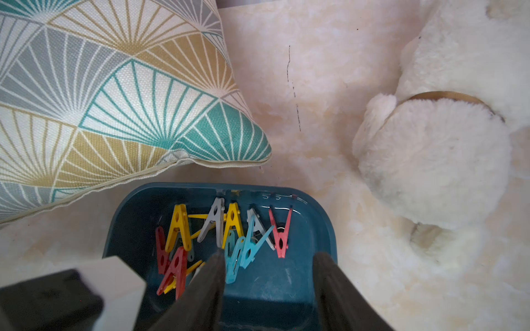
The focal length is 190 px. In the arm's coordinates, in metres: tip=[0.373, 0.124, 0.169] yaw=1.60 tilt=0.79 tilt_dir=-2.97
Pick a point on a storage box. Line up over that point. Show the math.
Storage box: pixel (330, 229)
Where the gripper would land: (283, 245)
Offset right in the image ≈ 0.049 m
Offset up in the image ≈ 0.019 m
Image right, in the arm's axes = (cos(yaw), sin(yaw)) = (cos(1.60), sin(1.60)) = (-0.029, 1.000)
Image up, in the arm's axes = (-sin(yaw), cos(yaw)) = (-1.000, -0.029)
Move = offset right · image right + offset up · image up = 0.049 · (-0.029, 1.000) + 0.019 · (-1.000, -0.029) = (-0.020, 0.048) m
Target = tip + move = (0.373, 0.124) + (-0.020, 0.048) = (0.353, 0.172) m
Distance to move = √((-0.020)² + 0.048²) = 0.052 m
Lined up already (within 0.02 m)? 0.052 ≥ 0.02, so no
